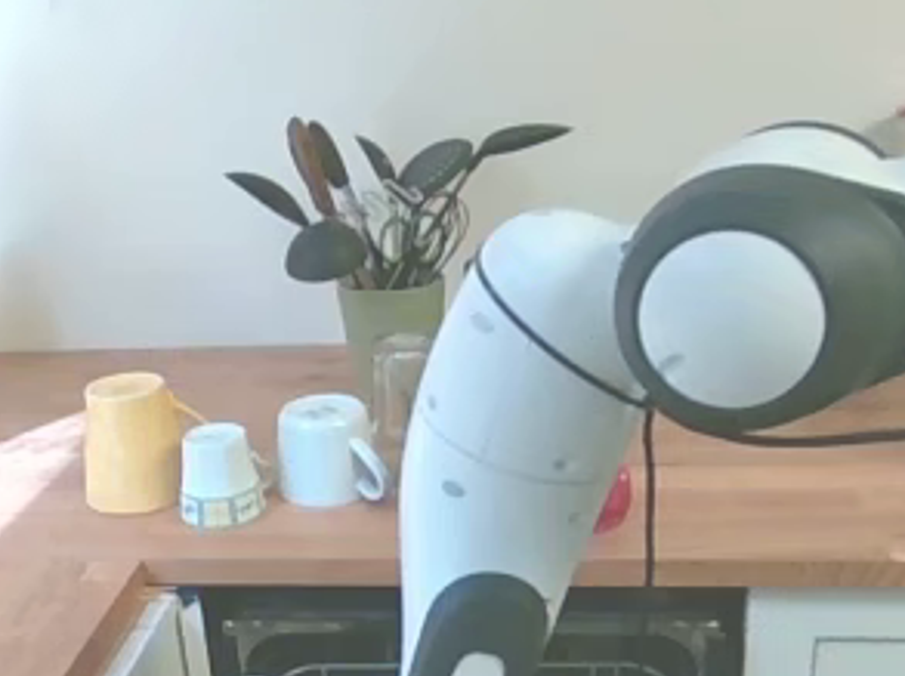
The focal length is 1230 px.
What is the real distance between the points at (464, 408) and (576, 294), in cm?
7.8
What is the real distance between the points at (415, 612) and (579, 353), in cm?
15.5
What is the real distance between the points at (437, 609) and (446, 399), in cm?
10.4
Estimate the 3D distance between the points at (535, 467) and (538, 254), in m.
0.101
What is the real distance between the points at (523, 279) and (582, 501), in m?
0.119
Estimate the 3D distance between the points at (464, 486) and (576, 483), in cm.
5.5
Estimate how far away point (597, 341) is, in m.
0.565
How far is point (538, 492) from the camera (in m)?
0.598
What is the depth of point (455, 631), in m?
0.599
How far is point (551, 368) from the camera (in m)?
0.569
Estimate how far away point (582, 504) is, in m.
0.613
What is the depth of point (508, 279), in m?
0.572
